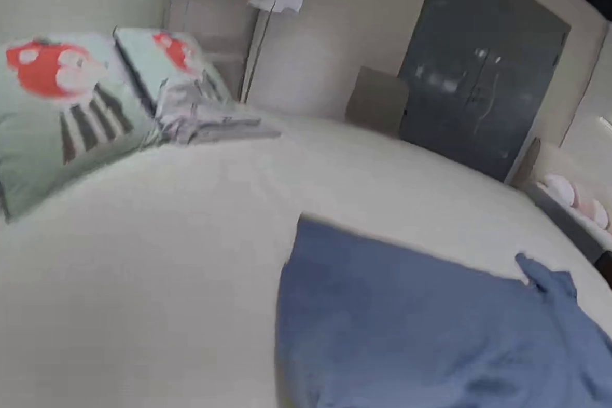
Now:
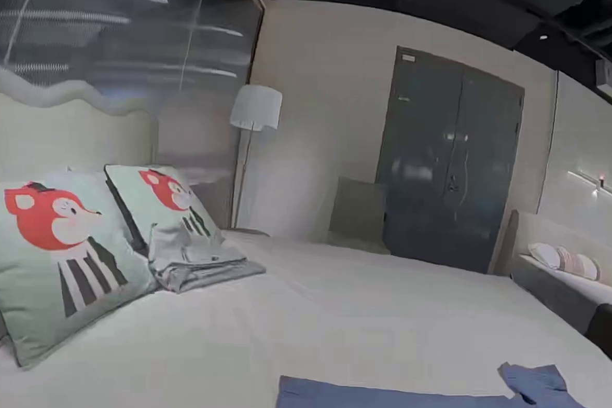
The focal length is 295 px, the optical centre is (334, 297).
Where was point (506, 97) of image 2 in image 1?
[549, 29]
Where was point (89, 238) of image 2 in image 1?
[96, 85]
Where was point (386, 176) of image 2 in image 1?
[409, 77]
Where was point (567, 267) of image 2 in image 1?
[580, 207]
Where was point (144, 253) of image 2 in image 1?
[151, 111]
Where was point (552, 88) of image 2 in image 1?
[599, 35]
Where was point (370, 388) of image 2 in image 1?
[390, 243]
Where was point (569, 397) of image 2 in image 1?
[579, 307]
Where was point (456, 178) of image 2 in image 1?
[483, 92]
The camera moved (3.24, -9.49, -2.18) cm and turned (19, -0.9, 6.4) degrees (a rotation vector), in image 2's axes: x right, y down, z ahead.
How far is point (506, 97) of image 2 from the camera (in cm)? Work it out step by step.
Match in image 1: (549, 29)
Lens distortion: too large to triangulate
Depth ≈ 228.0 cm
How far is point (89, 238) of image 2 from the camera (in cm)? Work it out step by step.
Match in image 1: (96, 85)
Lens distortion: too large to triangulate
Depth ≈ 48.7 cm
